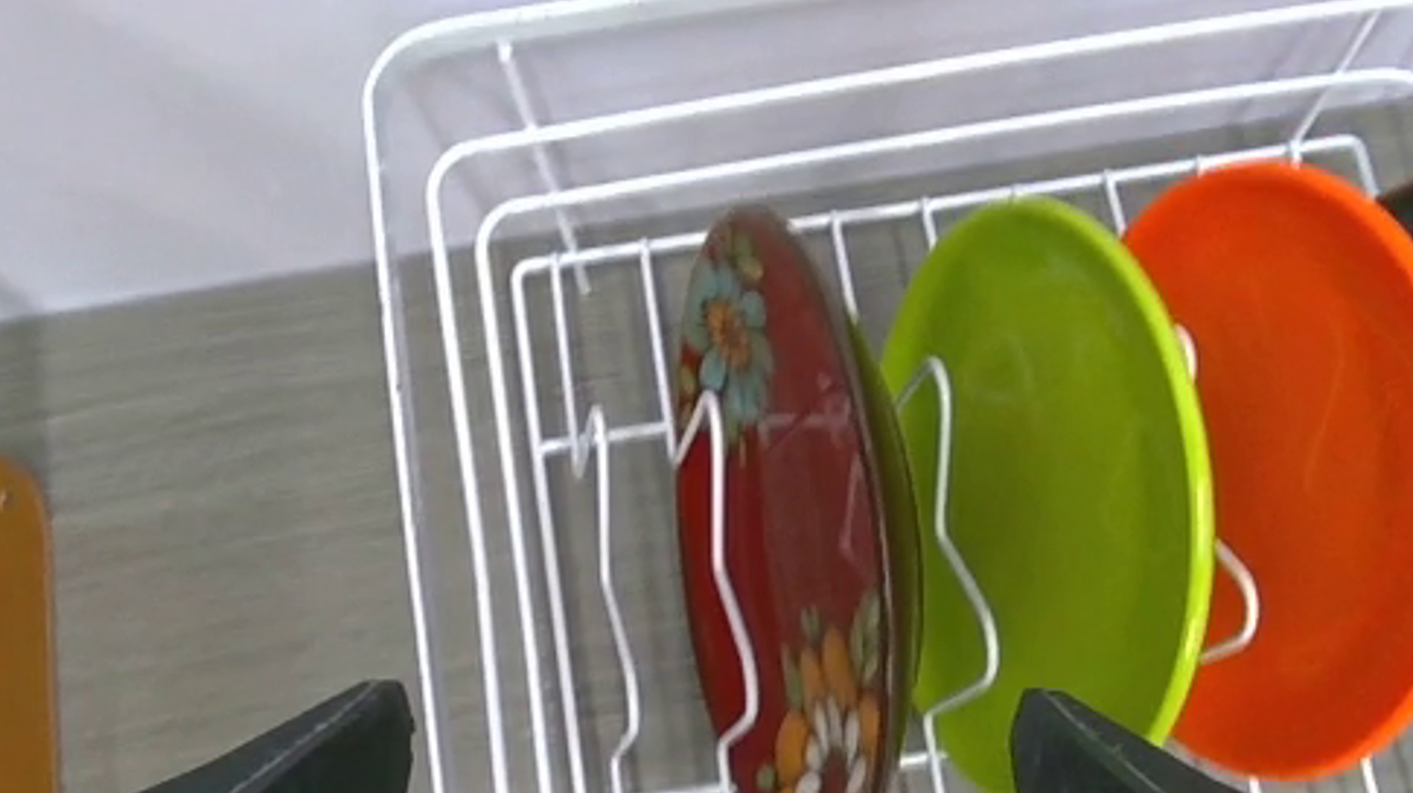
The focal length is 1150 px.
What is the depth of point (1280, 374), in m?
0.266
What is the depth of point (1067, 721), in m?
0.125
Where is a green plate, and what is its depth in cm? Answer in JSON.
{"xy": [1079, 482], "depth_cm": 26.6}
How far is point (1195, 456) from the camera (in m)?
0.216
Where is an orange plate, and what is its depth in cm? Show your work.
Pixel: (1338, 380)
Opposite edges: (1291, 166), (1347, 764)
Apparent span = sqrt((1347 - 1291)^2 + (764 - 166)^2) = 601 px
Real span ≈ 13.2 cm
Depth = focal length * real span / apparent span = 1150 * 13.2 / 601 = 25.3 cm
